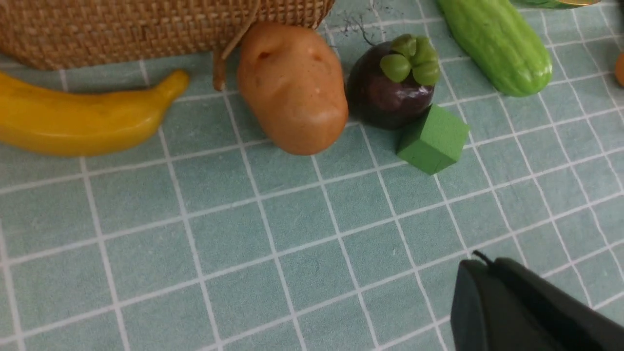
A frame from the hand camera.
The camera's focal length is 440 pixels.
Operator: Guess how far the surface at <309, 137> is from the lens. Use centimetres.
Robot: 27 cm
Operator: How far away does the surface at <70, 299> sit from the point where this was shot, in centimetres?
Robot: 25 cm
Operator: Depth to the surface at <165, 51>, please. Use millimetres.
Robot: 282 mm
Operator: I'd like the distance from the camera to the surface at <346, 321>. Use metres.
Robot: 0.29 m
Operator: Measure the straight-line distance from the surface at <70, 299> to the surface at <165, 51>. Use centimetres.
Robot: 16 cm
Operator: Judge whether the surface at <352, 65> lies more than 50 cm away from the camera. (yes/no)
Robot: no
